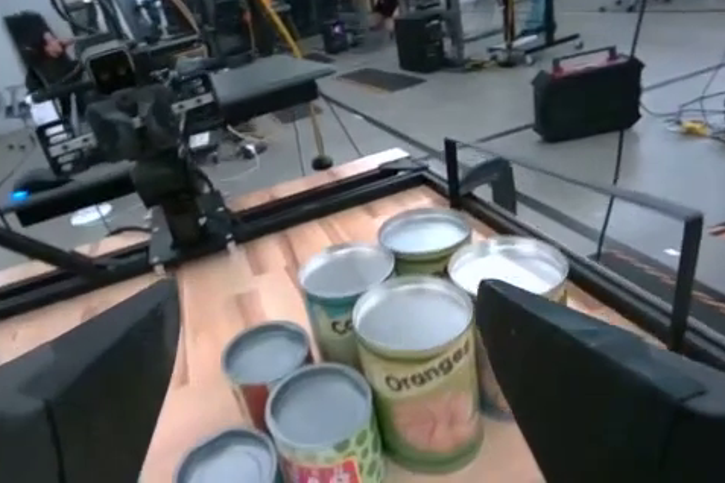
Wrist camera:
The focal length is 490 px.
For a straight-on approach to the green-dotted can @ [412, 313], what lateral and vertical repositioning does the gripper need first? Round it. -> Translate 2 in to the right and 4 in down.
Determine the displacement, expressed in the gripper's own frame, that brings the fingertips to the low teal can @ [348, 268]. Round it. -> Measured from the fingertips in the tool frame, the low teal can @ [348, 268] lies 1 in to the right, 4 in down and 8 in forward.
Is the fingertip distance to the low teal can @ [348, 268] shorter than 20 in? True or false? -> true
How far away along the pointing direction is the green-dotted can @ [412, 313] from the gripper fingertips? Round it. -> Something like 6 in.
